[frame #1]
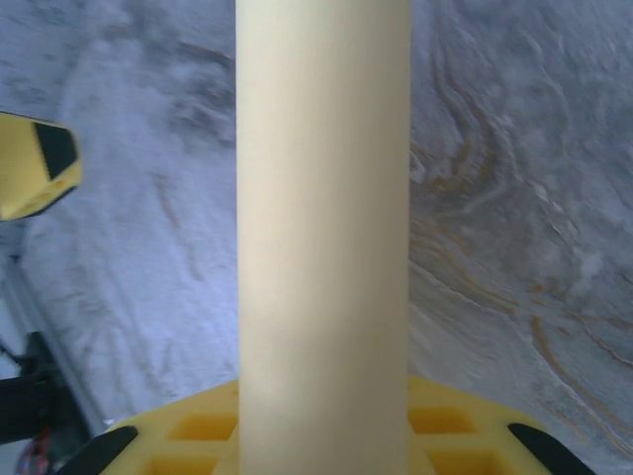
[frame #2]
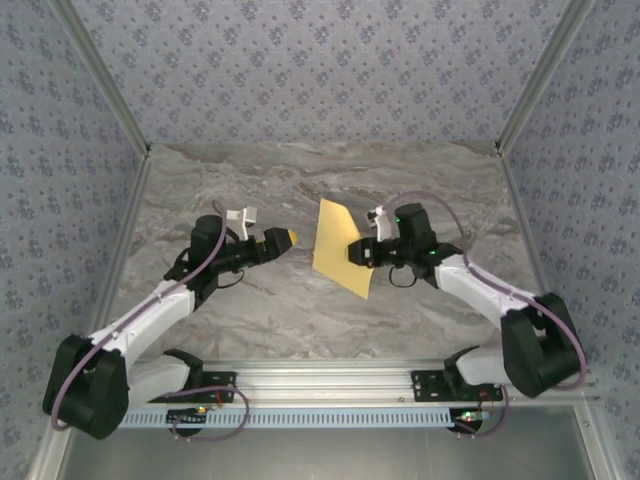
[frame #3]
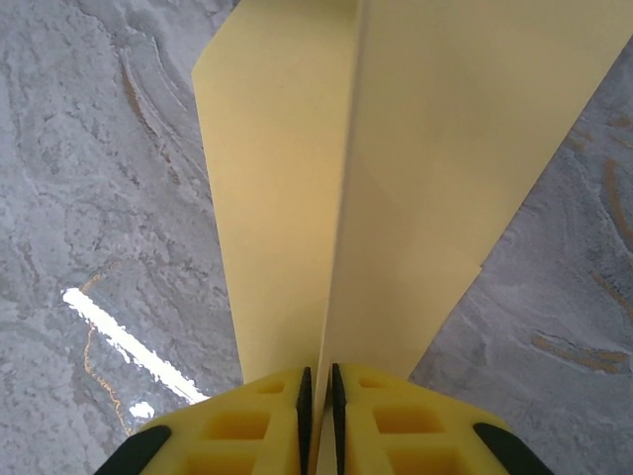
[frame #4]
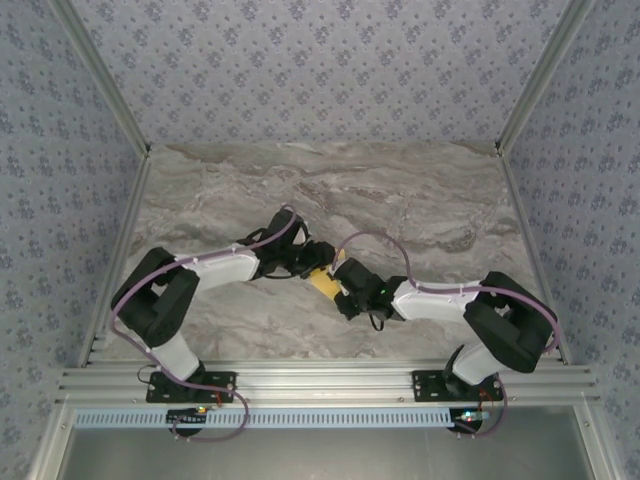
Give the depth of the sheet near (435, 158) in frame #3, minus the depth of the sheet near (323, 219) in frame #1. 5.5 centimetres
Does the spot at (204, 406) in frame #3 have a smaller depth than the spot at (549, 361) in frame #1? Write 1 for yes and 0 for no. 1
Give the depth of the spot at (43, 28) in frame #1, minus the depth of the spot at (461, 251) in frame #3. 44.2 centimetres
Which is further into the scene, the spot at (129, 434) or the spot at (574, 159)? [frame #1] the spot at (574, 159)
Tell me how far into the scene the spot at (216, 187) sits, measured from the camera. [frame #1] approximately 28.0 centimetres
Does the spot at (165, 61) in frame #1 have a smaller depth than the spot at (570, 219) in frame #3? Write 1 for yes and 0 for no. 0
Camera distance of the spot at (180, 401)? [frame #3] approximately 10.1 centimetres
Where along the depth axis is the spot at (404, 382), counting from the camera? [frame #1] approximately 4.9 centimetres
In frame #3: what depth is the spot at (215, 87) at approximately 10.7 centimetres
